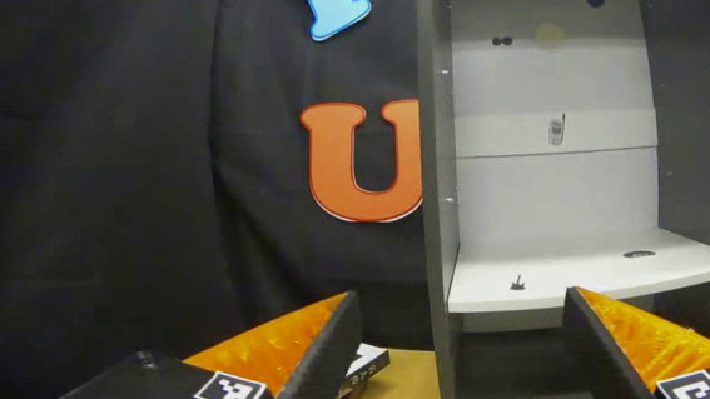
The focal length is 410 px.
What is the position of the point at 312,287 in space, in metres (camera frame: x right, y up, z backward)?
(-0.110, -0.240, -0.951)

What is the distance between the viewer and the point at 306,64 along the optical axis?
3.003 feet

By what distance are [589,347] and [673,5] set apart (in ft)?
1.925

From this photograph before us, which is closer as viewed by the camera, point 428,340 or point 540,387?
point 540,387

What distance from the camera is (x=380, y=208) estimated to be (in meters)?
0.856

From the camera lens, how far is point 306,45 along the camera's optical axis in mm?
917

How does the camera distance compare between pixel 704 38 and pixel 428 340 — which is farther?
pixel 428 340

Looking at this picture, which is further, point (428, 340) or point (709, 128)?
point (428, 340)

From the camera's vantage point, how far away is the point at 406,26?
836mm

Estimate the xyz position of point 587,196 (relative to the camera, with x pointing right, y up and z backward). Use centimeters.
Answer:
(38.0, -0.9, -58.5)

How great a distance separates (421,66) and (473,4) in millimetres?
343

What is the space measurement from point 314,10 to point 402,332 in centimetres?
89.3

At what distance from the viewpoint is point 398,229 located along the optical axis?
845mm

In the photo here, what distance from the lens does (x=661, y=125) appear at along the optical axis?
49.6cm

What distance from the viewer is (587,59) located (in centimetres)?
53.7

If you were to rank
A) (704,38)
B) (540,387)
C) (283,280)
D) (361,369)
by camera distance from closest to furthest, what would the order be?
(704,38) < (540,387) < (361,369) < (283,280)

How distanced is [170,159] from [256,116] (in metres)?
0.237

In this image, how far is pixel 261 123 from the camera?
0.924 metres

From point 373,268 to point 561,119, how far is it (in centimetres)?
53.0

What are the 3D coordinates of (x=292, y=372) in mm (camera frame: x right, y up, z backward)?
(-22, -59, -110)

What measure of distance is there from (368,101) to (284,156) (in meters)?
0.243

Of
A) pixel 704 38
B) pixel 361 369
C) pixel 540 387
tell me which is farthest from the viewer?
pixel 361 369

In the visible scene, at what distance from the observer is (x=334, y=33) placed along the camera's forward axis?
89.1 cm
